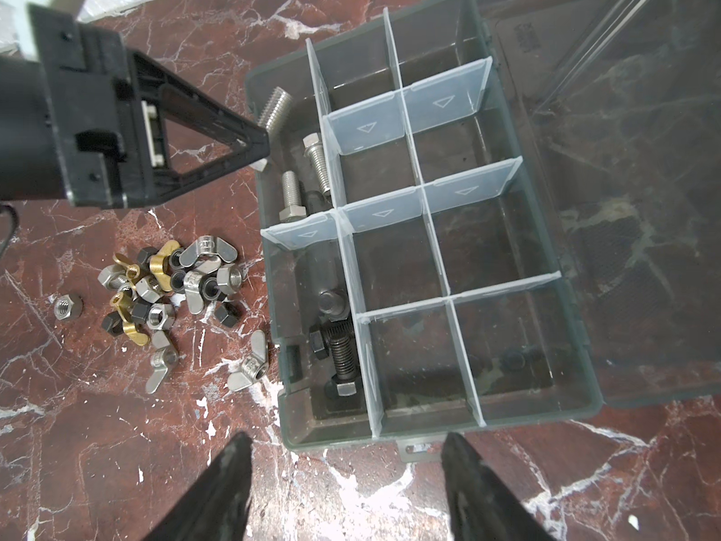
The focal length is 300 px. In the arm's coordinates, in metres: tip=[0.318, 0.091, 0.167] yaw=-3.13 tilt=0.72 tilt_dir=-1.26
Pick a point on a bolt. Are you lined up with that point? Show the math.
Bolt: pixel (314, 154)
Going straight down, the gripper lands at: (397, 384)
Offset right in the picture ≈ -0.068 m
Offset up in the picture ≈ 0.185 m
Picture right, in the arm's axes = (cos(yaw), sin(yaw)) = (cos(-3.13), sin(-3.13)) = (-1.000, -0.012)
Picture up, in the arm's axes = (-sin(yaw), cos(yaw)) = (0.012, -1.000)
Move = offset right × picture right + offset up × picture up = -0.068 × (-1.000, -0.012) + 0.185 × (0.012, -1.000) = (0.070, -0.184) m
New position = tip + move = (0.318, 0.091) + (0.070, -0.184) = (0.388, -0.093) m
Distance to move = √(0.070² + (-0.184)²) = 0.197 m
Lined up (within 0.02 m)? 0.197 ≥ 0.02, so no
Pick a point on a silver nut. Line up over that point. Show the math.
Silver nut: pixel (67, 305)
Going straight down, the gripper lands at: (397, 384)
Offset right in the picture ≈ -0.356 m
Offset up in the picture ≈ 0.065 m
Picture right, in the arm's axes = (cos(yaw), sin(yaw)) = (cos(-3.13), sin(-3.13)) = (-1.000, -0.012)
Picture up, in the arm's axes = (-sin(yaw), cos(yaw)) = (0.012, -1.000)
Move = offset right × picture right + offset up × picture up = -0.356 × (-1.000, -0.012) + 0.065 × (0.012, -1.000) = (0.357, -0.061) m
New position = tip + move = (0.318, 0.091) + (0.357, -0.061) = (0.675, 0.030) m
Distance to move = √(0.357² + (-0.061)²) = 0.362 m
Already lined up (within 0.02 m)? 0.362 ≥ 0.02, so no
